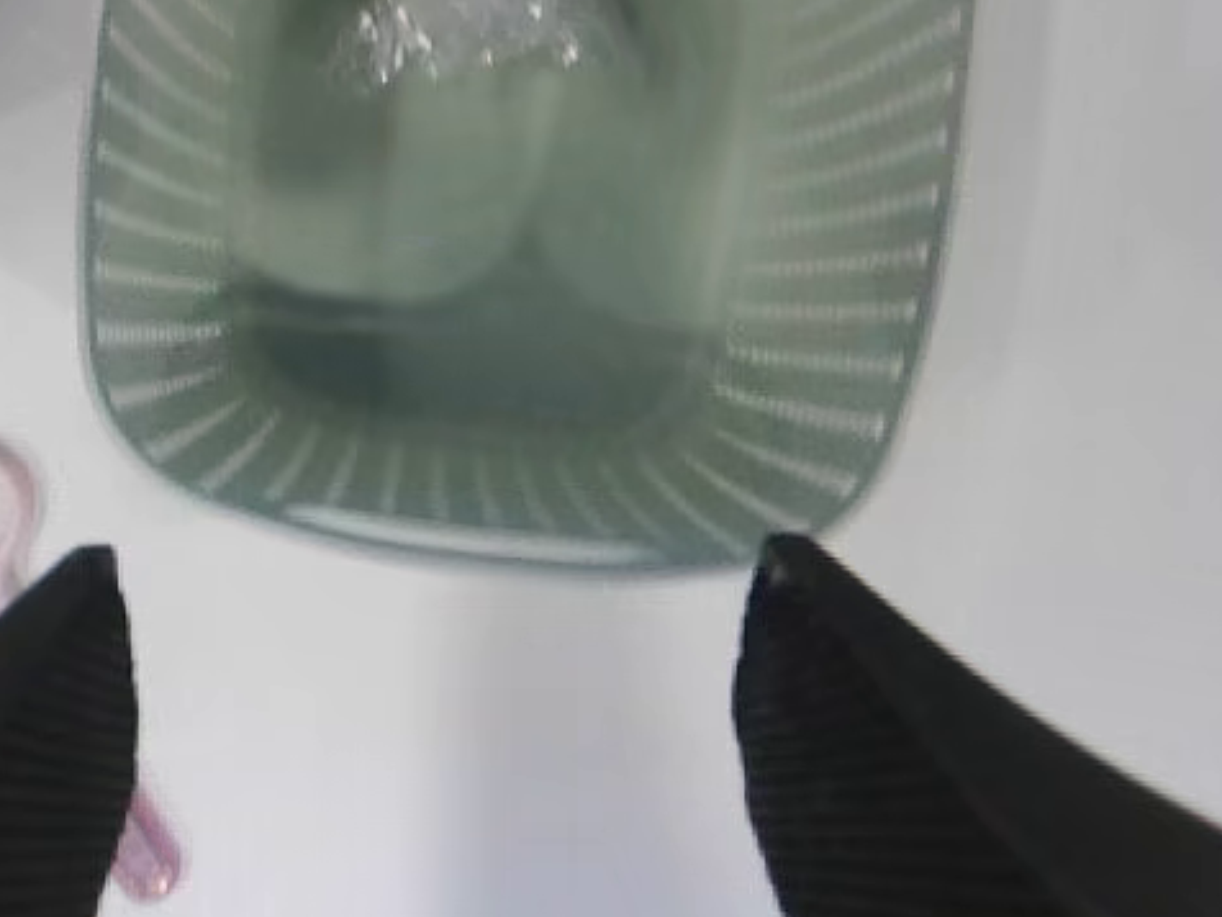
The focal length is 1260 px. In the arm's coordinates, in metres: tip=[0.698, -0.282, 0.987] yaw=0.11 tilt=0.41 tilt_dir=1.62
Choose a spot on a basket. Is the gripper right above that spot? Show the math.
Basket: pixel (519, 491)
Where the gripper would land: (397, 404)
Error right in the picture ≈ 0.026 m
Error up in the picture ≈ -0.014 m
Picture right, in the arm's axes = (cos(yaw), sin(yaw)) = (cos(0.11), sin(0.11)) = (0.994, 0.110)
Picture up, in the arm's axes = (-sin(yaw), cos(yaw)) = (-0.110, 0.994)
Move = error right · picture right + error up · picture up = 0.026 · (0.994, 0.110) + (-0.014) · (-0.110, 0.994) = (0.027, -0.011) m
Target = tip + move = (0.698, -0.282) + (0.027, -0.011) = (0.725, -0.293) m
Distance to move = √(0.027² + (-0.011)²) = 0.029 m
Lined up (within 0.02 m)? 0.029 ≥ 0.02, so no
